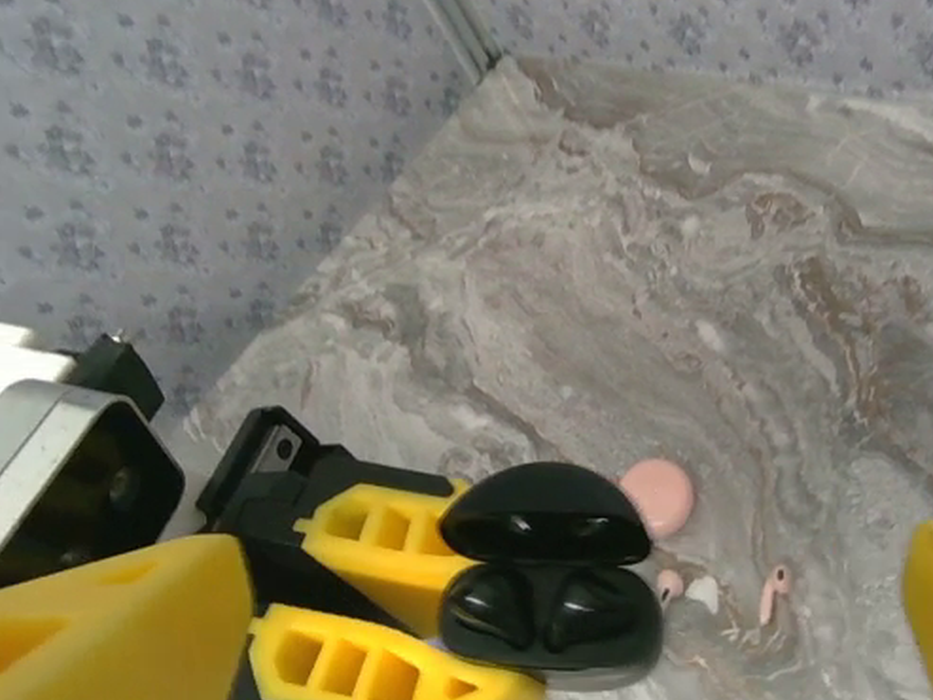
Scanning this image left to right, as in English, would you reach the pink disc near column 653, row 485 before or after the centre?
after

Suppose someone insists the pink disc near column 653, row 485 is not closer to the camera than the lid near column 540, row 509. Are they wrong or right?
right

To nudge the pink disc near column 653, row 485 with the gripper, which way should the gripper head, left or right, from the camera's view?
right

